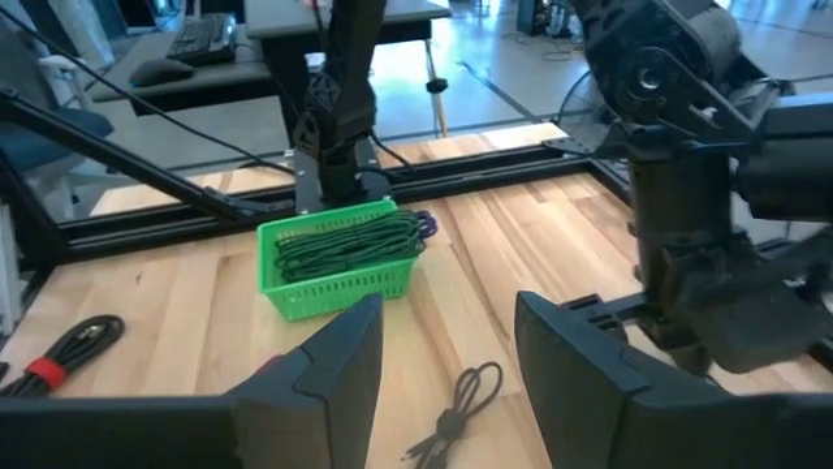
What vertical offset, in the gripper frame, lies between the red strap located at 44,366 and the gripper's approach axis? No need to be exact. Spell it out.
Eighteen centimetres down.

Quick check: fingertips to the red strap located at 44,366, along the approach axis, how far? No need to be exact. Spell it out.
Twenty centimetres.

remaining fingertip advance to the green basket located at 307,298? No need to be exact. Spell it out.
Twenty-six centimetres.

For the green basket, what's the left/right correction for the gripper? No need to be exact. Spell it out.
Eleven centimetres left.

